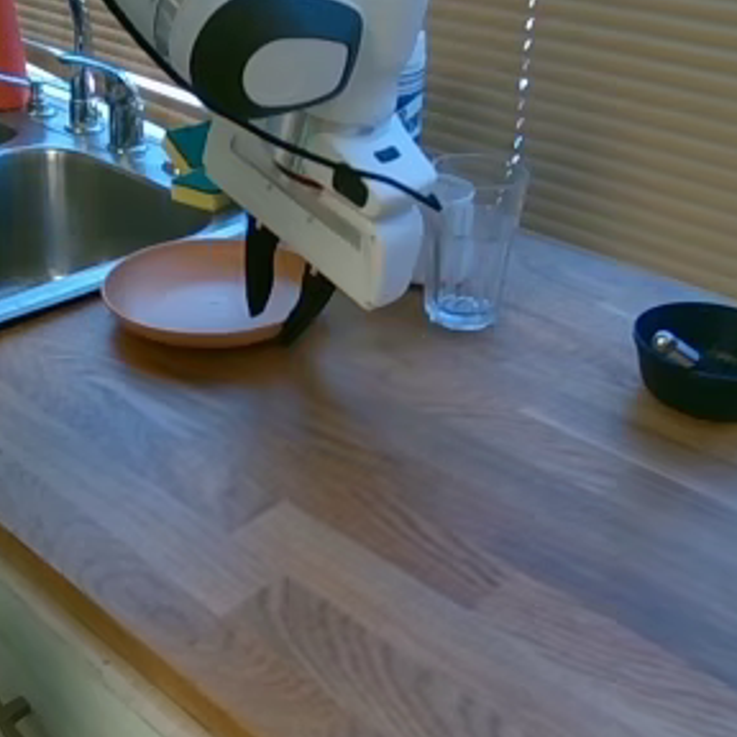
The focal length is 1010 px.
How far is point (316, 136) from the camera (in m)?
0.661
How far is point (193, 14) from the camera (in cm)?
56.1
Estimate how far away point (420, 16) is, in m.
0.625
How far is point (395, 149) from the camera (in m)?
0.679
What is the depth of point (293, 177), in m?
0.704
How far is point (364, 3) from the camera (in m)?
0.593
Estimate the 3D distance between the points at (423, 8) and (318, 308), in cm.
24.1
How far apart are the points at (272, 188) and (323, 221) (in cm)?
5.4
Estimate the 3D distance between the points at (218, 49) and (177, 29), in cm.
3.2
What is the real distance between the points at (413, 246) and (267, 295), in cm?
17.5
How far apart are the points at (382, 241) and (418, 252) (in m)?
0.040
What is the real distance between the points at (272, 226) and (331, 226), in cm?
6.4
